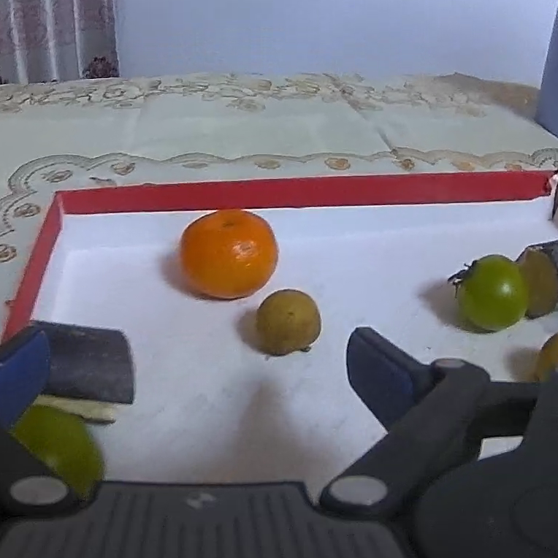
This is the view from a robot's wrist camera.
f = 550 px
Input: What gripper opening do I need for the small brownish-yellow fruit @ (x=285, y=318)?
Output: around 2.6 cm
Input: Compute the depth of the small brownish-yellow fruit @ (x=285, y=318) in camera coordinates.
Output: around 21.2 cm
